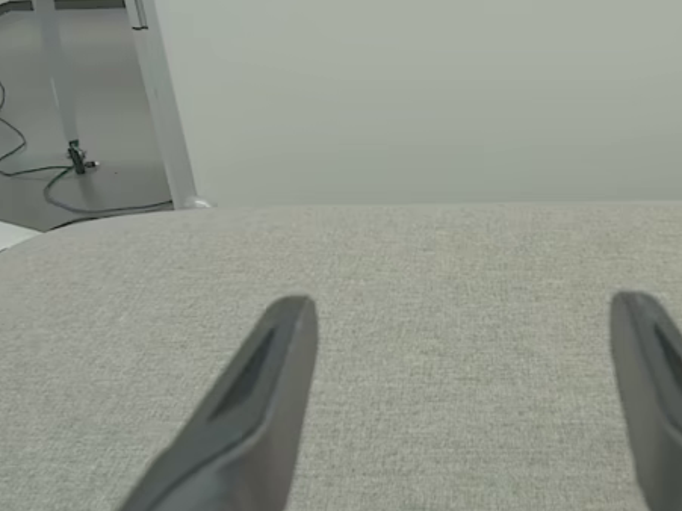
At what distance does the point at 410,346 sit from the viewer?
31.8 cm

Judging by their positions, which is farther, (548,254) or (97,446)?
(548,254)

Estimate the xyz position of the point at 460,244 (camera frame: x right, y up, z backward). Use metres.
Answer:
(0.065, 0.006, -0.393)

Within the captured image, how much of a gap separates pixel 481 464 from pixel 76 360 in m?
0.195

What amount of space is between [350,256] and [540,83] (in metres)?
0.267

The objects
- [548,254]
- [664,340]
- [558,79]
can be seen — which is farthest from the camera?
[558,79]

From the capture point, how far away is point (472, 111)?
23.14 inches

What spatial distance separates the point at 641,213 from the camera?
15.69 inches

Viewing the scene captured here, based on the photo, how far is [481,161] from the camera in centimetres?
60.6

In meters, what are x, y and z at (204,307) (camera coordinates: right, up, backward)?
(-0.066, -0.026, -0.373)

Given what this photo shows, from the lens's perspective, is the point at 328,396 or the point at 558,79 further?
the point at 558,79

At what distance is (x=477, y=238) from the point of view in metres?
0.398

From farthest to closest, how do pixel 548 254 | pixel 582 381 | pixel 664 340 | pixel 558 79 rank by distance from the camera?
pixel 558 79, pixel 548 254, pixel 582 381, pixel 664 340

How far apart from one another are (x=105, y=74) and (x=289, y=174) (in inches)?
64.95

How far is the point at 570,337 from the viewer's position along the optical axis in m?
0.308

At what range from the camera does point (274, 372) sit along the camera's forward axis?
0.093m

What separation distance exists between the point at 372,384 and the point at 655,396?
0.221m

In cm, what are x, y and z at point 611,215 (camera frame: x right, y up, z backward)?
(15.2, 2.3, -40.2)

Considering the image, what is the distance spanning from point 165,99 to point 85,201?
2.767ft

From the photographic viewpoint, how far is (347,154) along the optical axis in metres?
0.620

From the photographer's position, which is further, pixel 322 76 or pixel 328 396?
pixel 322 76

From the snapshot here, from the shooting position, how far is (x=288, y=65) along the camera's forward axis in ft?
1.936

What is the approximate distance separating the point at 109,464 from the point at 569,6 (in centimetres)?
44.8
